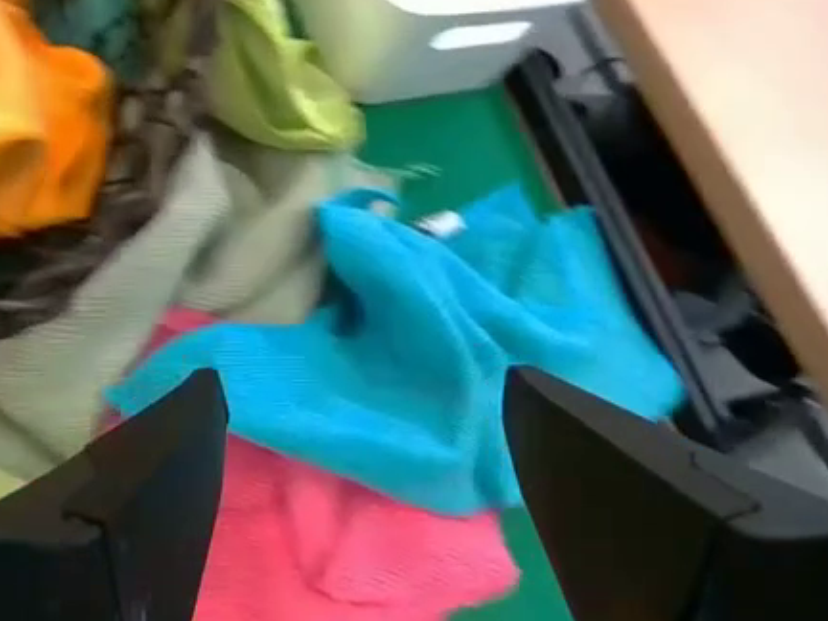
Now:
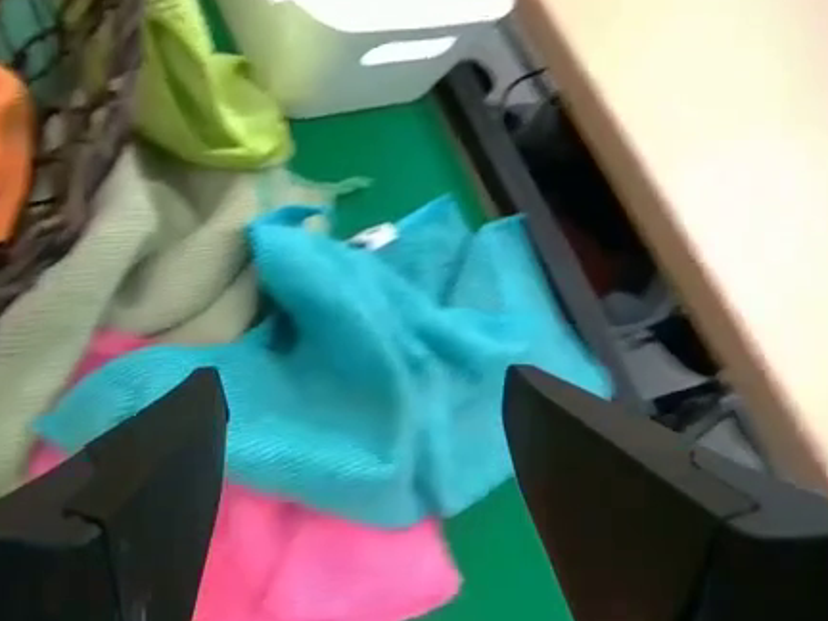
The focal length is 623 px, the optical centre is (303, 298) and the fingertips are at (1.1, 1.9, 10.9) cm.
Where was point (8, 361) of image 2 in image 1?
[86, 330]
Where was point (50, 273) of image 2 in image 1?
[125, 247]
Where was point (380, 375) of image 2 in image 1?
[444, 362]
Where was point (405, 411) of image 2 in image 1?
[469, 398]
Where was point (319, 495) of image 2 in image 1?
[378, 479]
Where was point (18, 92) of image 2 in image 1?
[103, 77]
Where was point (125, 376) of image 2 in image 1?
[192, 352]
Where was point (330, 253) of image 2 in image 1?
[395, 238]
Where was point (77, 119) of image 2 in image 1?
[153, 100]
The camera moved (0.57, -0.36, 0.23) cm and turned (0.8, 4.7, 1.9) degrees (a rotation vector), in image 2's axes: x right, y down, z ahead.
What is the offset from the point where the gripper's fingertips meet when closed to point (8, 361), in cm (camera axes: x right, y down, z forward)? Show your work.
Match in image 1: (86, 330)
Lens distortion: small
Corrected for the turn = (86, 330) rotated by (-0.8, -4.7, -1.9) degrees = (28, 348)
Parallax in x = 28 - 8 = 20 px
Pixels from centre = 28 - 303 = -275 px
Depth = (focal length * move right - pixels from centre * move ahead) / parallax = (623 * 0.57 - (-275) * 0.23) / 20 = (355.11 - (-63.25)) / 20 = 418.36 / 20 = 20.9 cm
Right of the camera = (x - centre x) * depth / focal length = (8 - 303) * 20.9 / 623 = -9.9 cm
Down from the camera = (y - centre y) * depth / focal length = (361 - 298) * 20.9 / 623 = 2.1 cm
Offset = (right, down, depth) - fingertips = (-9.9, 2.1, 20.9) - (1.1, 1.9, 10.9) = (-11.0, 0.2, 10.0) cm
Is that point where the fingertips would close? no
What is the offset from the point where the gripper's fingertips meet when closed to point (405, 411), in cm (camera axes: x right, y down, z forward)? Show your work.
Match in image 1: (469, 398)
Lens distortion: small
Corrected for the turn = (469, 398) rotated by (-0.8, -4.7, -1.9) degrees = (419, 400)
Parallax in x = 419 - 405 = 14 px
Pixels from centre = 419 - 303 = 116 px
Depth = (focal length * move right - pixels from centre * move ahead) / parallax = (623 * 0.57 - 116 * 0.23) / 14 = (355.11 - 26.68) / 14 = 328.43 / 14 = 23.5 cm
Right of the camera = (x - centre x) * depth / focal length = (405 - 303) * 23.5 / 623 = 3.8 cm
Down from the camera = (y - centre y) * depth / focal length = (411 - 298) * 23.5 / 623 = 4.3 cm
Offset = (right, down, depth) - fingertips = (3.8, 4.3, 23.5) - (1.1, 1.9, 10.9) = (2.7, 2.4, 12.6) cm
Is that point where the fingertips would close? no
